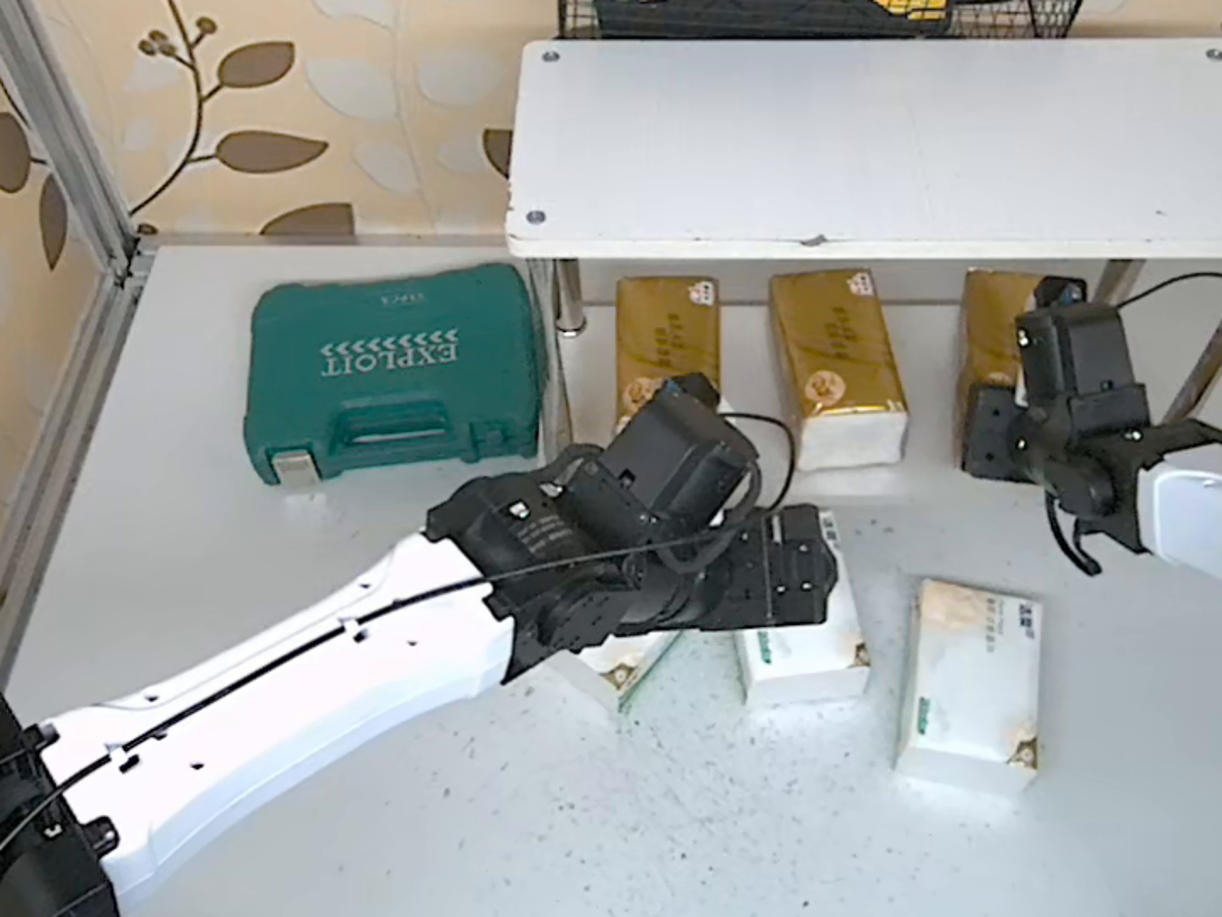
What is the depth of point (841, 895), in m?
0.845
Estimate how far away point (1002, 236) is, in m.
0.754
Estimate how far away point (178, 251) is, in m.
1.243
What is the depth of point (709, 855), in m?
0.865
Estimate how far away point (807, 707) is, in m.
0.929
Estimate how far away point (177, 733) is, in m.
0.456
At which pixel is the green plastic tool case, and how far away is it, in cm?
(353, 373), 106.6 cm
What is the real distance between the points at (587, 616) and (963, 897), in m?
0.452
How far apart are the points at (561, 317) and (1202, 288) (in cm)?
50.2
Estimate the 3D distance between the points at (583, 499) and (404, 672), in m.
0.138
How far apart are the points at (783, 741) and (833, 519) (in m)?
0.172
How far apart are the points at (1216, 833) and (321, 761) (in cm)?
64.7
